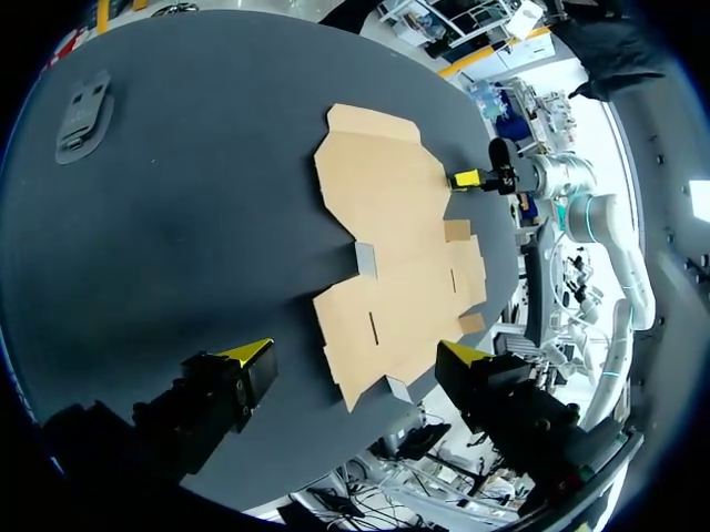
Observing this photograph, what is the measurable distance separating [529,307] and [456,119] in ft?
4.027

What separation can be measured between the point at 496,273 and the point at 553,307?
162.8 centimetres

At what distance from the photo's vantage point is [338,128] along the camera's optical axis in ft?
0.840

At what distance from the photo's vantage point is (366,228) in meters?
0.272

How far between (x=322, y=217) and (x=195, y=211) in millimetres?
128

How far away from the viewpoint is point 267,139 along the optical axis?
206 millimetres

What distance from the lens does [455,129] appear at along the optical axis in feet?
1.508

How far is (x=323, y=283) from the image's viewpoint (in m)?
0.238

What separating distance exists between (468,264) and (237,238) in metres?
0.385

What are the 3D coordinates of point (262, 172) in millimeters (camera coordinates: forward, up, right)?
(204, 85, -92)

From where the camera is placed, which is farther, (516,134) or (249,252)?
(516,134)

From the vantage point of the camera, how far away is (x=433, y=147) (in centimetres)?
38.3

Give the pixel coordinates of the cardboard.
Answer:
(388, 222)

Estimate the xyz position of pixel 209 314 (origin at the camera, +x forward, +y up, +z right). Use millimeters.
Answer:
(168, -46, -126)

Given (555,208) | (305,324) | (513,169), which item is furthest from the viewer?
(555,208)

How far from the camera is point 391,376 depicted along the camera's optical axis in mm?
280

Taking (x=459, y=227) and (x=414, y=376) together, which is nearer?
(x=414, y=376)

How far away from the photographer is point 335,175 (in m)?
0.248
